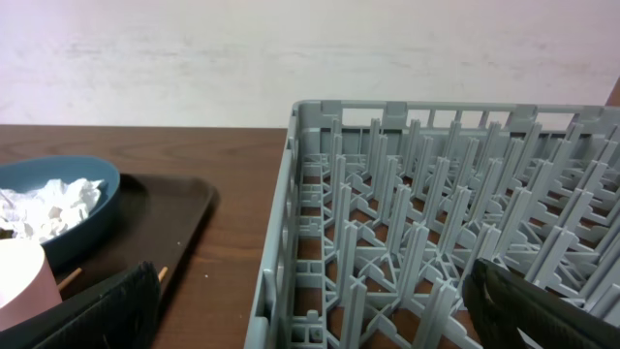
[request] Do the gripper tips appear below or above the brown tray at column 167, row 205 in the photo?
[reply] below
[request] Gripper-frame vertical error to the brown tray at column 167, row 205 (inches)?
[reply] 5.2 down
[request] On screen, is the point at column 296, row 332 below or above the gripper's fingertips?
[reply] below
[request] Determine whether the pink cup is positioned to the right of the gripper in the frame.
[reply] no
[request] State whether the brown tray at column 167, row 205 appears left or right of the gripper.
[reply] left
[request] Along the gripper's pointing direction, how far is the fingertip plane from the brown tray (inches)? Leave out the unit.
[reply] 10.7
